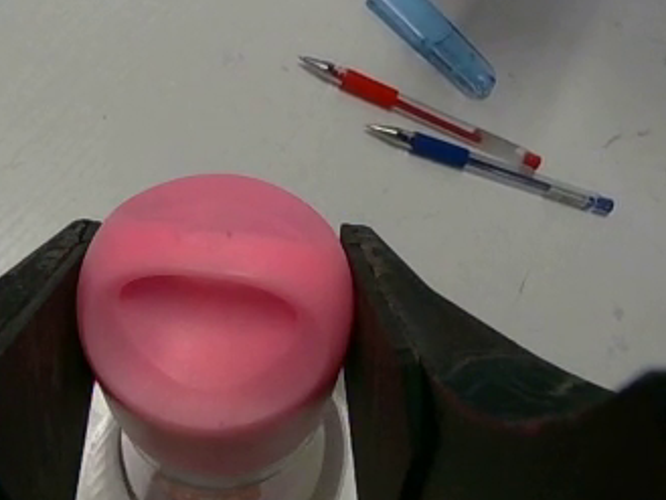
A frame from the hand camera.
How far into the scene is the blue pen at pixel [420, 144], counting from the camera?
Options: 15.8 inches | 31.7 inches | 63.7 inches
15.8 inches
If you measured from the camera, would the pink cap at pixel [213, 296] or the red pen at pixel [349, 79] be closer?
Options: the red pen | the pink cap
the pink cap
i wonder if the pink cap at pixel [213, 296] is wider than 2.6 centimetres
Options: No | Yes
Yes
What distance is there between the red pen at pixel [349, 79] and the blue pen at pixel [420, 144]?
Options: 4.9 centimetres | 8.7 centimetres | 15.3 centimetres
4.9 centimetres
